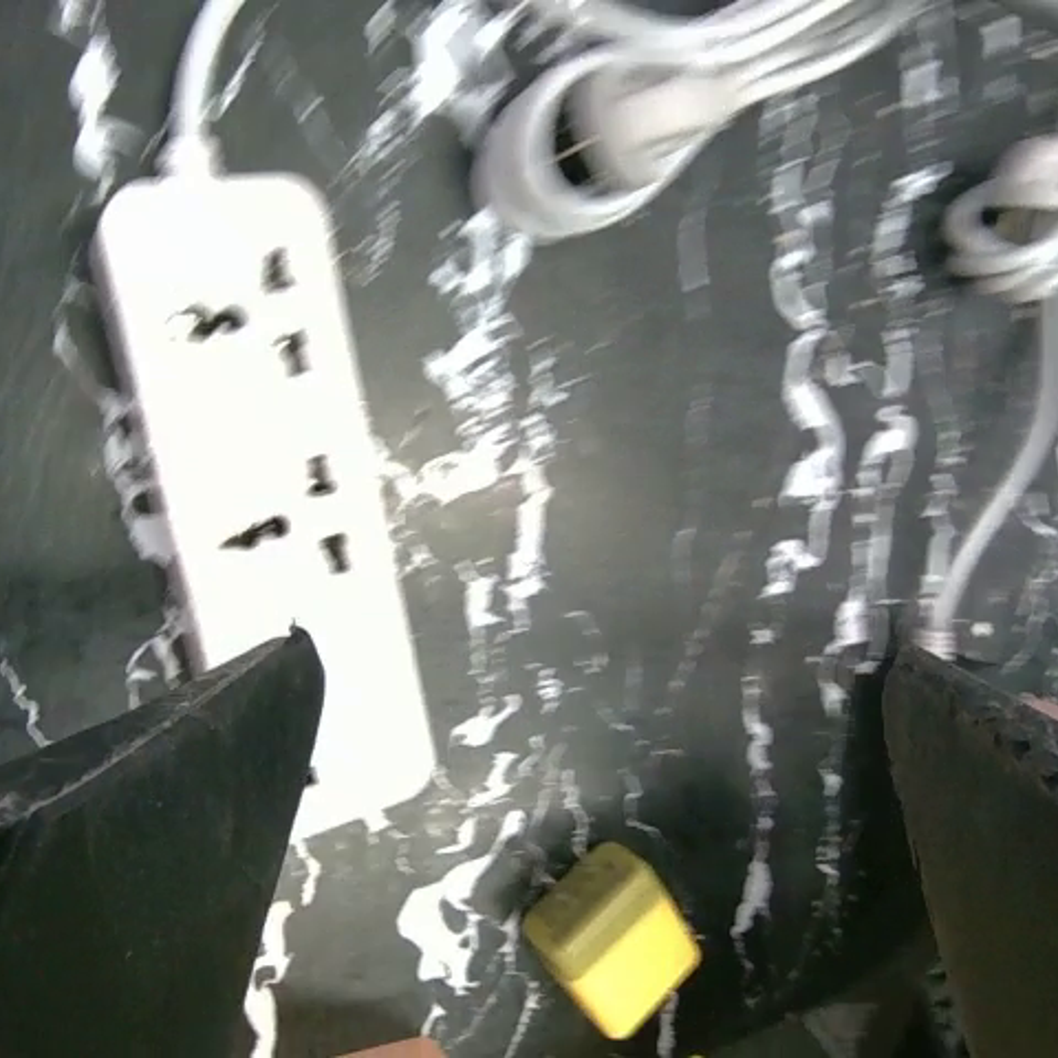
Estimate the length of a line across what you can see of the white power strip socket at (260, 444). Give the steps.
Real span ≈ 19.1 cm
Opposite edges: (176, 83), (348, 821)
Span in pixels = √((348 − 176)² + (821 − 83)²) = 758 px
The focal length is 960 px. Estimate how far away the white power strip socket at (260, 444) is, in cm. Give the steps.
Depth = focal length × real span ÷ span in pixels = 960 × 19.1 ÷ 758 = 24.2 cm
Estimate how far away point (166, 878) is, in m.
0.099
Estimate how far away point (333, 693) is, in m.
0.239
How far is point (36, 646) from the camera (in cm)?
23.1
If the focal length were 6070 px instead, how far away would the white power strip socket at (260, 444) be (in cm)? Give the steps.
Depth = focal length × real span ÷ span in pixels = 6070 × 19.1 ÷ 758 = 153.0 cm
